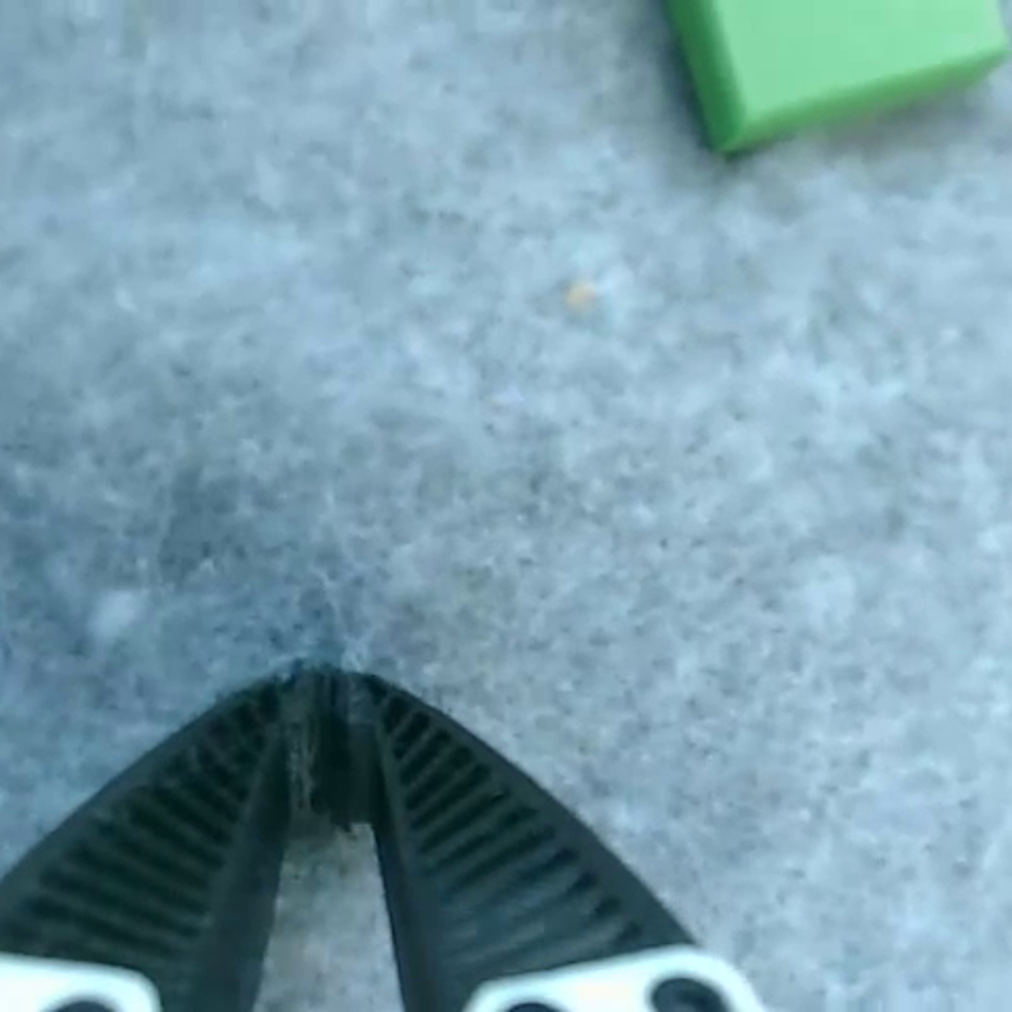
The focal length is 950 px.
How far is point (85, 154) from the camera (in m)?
0.123
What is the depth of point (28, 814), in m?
0.122
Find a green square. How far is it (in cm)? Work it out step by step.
Location: (781, 64)
Edges: (692, 74), (981, 74)
Span in pixels = 981 - 692 = 289 px
Real span ≈ 3.9 cm
Distance from the camera = focal length * real span / span in pixels = 950 * 3.9 / 289 = 12.8 cm
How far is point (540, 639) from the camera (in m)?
0.126
